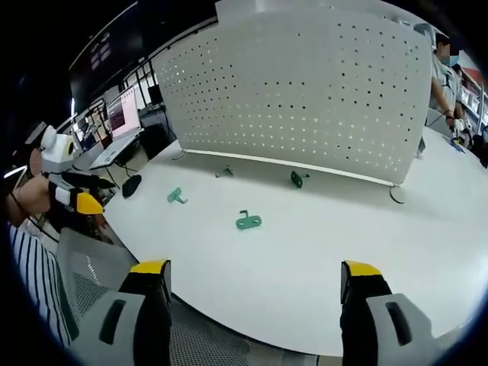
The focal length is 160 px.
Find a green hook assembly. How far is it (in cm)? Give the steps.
Position in the image: (249, 221)
Edges: (237, 219), (261, 219)
Apparent size = 261 - 237 = 24 px
Physical size ~ 4.1 cm
Depth = focal length * physical size / apparent size = 160 * 4.1 / 24 = 27.3 cm
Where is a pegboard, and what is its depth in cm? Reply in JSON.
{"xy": [322, 87], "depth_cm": 24.0}
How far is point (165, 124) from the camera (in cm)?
218.8
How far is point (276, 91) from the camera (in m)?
0.29
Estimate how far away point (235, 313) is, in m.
0.17
